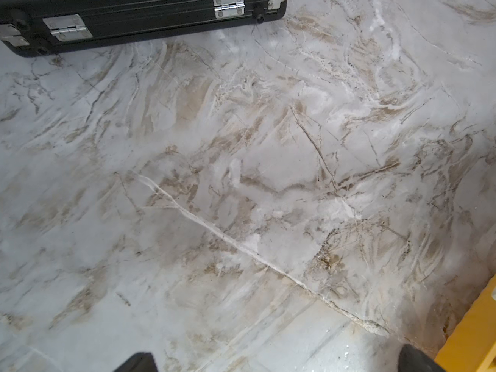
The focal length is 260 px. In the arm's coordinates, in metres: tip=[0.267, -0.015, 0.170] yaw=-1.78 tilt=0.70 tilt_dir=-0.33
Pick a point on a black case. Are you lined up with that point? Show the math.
Black case: pixel (46, 18)
Spot straight below the gripper: (263, 312)
Gap right in the image ≈ -0.202 m
Gap up in the image ≈ 0.249 m
Image right, in the arm's axes = (cos(yaw), sin(yaw)) = (cos(-1.78), sin(-1.78)) = (-0.208, -0.978)
Image up, in the arm's axes = (-sin(yaw), cos(yaw)) = (0.978, -0.208)
Move = gap right × image right + gap up × image up = -0.202 × (-0.208, -0.978) + 0.249 × (0.978, -0.208) = (0.286, 0.146) m
New position = tip + move = (0.267, -0.015) + (0.286, 0.146) = (0.553, 0.131) m
Distance to move = √(0.286² + 0.146²) = 0.321 m
Lined up (within 0.02 m)? 0.321 ≥ 0.02, so no
